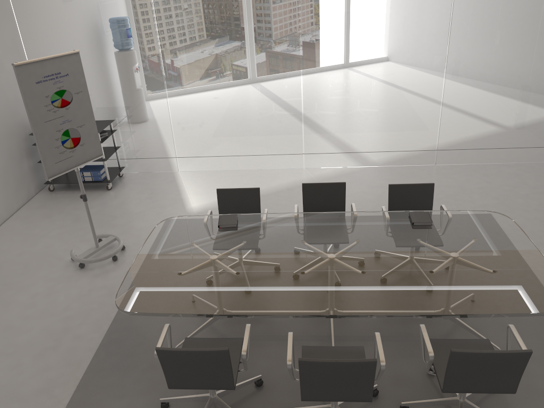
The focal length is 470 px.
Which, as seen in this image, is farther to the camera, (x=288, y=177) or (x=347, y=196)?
(x=288, y=177)

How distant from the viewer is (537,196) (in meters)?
5.75

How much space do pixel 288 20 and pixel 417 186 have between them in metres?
2.93

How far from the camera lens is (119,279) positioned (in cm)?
468

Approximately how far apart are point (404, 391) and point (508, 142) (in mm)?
4565

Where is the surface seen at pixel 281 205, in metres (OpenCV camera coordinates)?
(0.12, 0.02, 5.91)

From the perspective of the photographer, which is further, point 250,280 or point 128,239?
point 128,239

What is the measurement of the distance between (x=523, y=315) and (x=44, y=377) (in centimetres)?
340

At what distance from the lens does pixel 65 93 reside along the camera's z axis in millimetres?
4356

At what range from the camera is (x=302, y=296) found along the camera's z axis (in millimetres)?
3145

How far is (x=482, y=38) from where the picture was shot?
5.95 m

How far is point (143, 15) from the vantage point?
609cm

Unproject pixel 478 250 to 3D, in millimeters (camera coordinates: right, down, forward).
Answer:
(1540, 346, 3507)

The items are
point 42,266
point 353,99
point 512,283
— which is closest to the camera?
point 512,283

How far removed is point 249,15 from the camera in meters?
6.01

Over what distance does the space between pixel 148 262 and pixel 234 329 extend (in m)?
0.93

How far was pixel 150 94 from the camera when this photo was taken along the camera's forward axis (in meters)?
6.56

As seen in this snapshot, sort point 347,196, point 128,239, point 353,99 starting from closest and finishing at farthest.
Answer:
point 128,239 < point 347,196 < point 353,99

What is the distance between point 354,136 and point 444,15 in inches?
74.0

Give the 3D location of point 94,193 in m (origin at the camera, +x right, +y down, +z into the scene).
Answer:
(-2.46, -0.14, 6.54)

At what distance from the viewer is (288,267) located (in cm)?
345

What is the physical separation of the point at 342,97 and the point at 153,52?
8.59 feet

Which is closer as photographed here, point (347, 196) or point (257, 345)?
point (257, 345)
